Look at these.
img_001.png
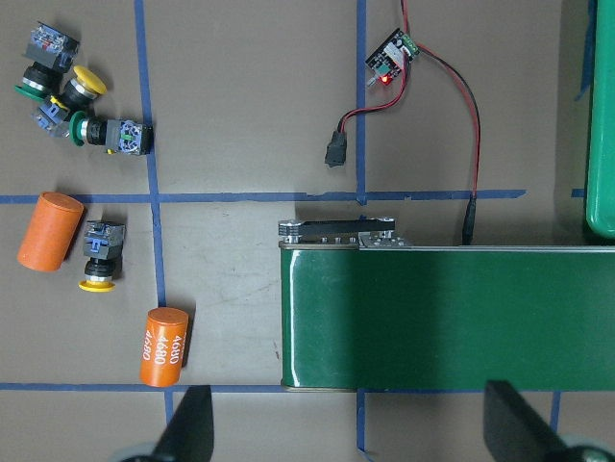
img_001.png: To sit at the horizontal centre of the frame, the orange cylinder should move right.
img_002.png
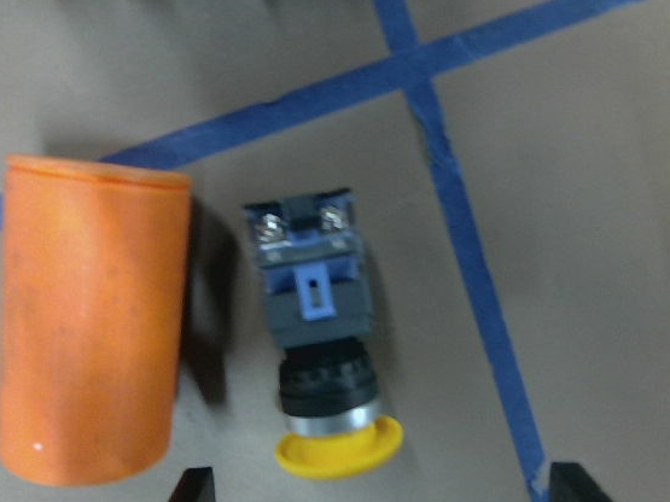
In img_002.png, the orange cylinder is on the left.
